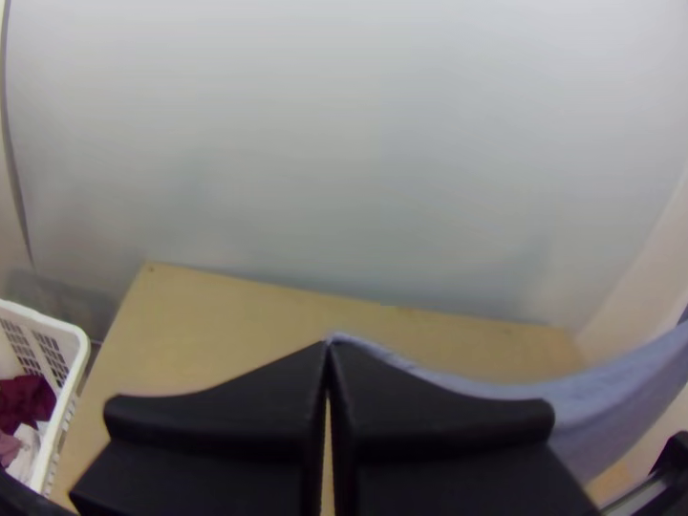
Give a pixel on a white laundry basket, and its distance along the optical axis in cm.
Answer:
(75,334), 43.3 cm

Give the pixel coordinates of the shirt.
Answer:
[598,407]

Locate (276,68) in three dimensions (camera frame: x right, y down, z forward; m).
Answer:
(-0.102, -0.300, 0.452)

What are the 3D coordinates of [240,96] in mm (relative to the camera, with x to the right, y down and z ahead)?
(-165, -264, 471)

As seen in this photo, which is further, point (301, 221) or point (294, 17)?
point (301, 221)

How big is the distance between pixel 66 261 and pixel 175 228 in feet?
1.17

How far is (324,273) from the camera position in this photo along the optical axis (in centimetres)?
71.4

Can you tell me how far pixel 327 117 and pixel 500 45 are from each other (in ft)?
1.13

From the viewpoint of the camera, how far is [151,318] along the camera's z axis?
53.1cm

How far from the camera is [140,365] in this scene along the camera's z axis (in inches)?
17.81

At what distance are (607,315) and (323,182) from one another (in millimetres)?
1238

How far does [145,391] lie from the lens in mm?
422

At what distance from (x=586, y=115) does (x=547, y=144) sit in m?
0.14

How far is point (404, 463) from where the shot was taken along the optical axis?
0.04 m

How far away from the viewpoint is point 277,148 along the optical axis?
21.15 inches

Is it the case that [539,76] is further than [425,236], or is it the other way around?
[425,236]

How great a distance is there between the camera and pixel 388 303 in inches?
31.18

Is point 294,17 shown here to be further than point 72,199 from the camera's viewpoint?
No

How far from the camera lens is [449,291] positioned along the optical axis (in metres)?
0.79
